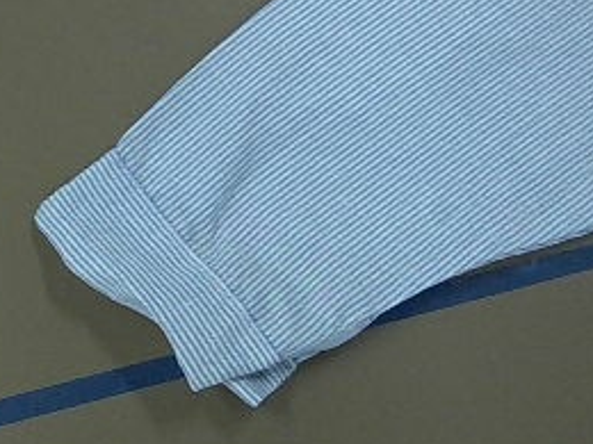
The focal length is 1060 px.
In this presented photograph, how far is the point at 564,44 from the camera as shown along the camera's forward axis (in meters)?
0.467

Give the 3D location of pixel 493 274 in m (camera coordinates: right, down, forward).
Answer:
(0.080, 0.021, 0.456)

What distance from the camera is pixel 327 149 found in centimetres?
44.3

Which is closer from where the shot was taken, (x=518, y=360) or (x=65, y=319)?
(x=65, y=319)

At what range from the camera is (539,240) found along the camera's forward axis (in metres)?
0.455

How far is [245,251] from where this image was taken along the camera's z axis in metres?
0.431

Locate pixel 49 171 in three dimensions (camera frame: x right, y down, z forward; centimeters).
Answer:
(-10.0, -2.0, 42.2)

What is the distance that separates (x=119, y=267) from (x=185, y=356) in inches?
1.69

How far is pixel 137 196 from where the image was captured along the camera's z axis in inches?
16.71

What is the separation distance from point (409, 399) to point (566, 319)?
0.242ft

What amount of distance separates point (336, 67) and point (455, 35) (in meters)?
0.052

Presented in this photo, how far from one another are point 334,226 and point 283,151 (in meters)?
0.037

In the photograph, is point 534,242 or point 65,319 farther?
point 534,242

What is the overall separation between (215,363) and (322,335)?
44 mm

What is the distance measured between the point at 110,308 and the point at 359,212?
0.357 feet

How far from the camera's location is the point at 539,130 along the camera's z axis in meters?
0.461

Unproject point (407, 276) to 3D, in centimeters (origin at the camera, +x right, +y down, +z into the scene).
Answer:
(4.4, 2.2, 44.0)

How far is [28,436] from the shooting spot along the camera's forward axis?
0.413m

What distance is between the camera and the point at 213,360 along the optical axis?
1.350 feet

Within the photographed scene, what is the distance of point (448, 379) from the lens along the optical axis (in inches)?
17.64
